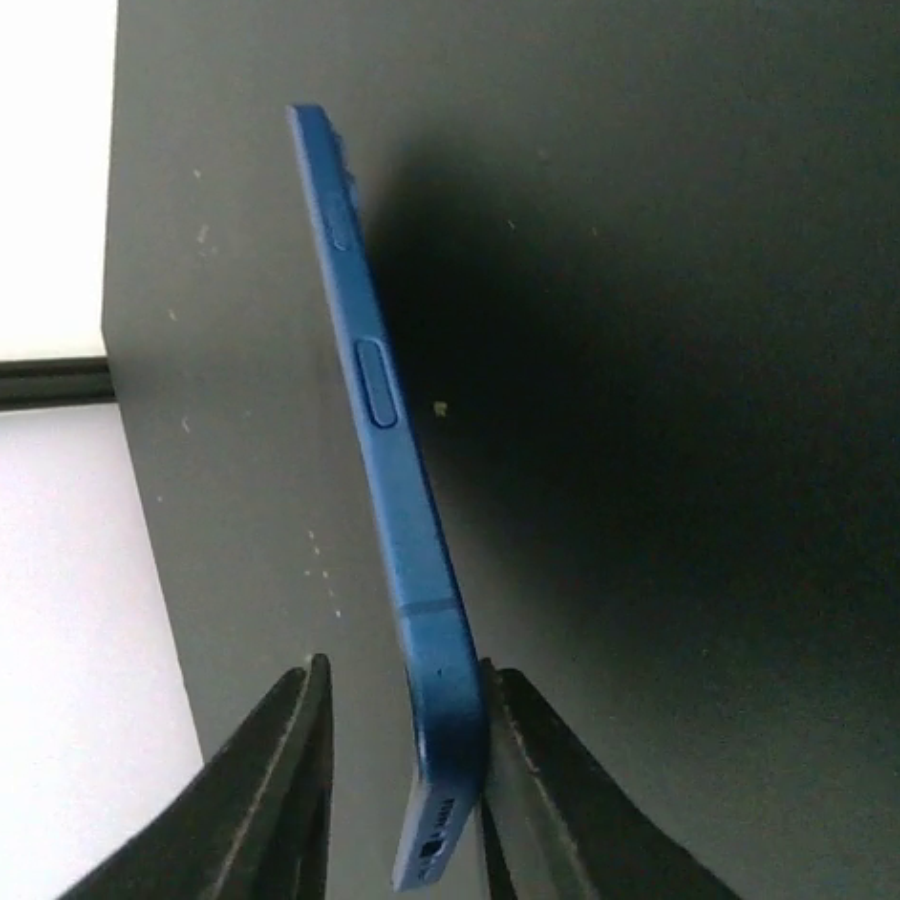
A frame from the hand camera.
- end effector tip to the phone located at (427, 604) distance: 1.8 centimeters
